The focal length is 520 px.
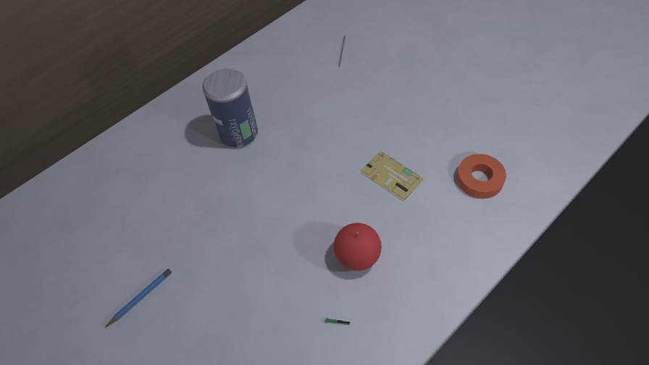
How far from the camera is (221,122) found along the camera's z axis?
80.3 cm

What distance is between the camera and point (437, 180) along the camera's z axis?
2.632ft

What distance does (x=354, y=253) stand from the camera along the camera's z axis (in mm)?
681

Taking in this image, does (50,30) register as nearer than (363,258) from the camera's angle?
No

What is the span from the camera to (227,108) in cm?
77.4

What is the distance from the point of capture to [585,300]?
4.319 feet

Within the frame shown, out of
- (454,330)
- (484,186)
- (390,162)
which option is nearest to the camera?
(454,330)

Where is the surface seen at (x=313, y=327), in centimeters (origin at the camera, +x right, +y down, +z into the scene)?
(-1.4, 19.2, 68.4)

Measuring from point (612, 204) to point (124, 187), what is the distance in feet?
4.278

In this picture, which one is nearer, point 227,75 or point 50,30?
point 227,75

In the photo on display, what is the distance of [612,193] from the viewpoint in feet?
4.875

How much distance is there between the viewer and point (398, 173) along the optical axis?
0.812 metres

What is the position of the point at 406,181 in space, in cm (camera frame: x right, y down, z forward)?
(12.8, -0.2, 80.3)

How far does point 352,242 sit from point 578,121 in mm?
454

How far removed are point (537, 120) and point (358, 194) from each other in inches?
13.00

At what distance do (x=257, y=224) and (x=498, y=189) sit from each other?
1.192 ft

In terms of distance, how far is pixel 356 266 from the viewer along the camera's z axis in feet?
2.263

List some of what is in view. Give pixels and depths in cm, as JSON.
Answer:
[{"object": "pen", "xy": [140, 296], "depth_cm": 71.2}, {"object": "card", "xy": [392, 175], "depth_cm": 81.1}, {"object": "can", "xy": [230, 107], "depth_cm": 77.3}]
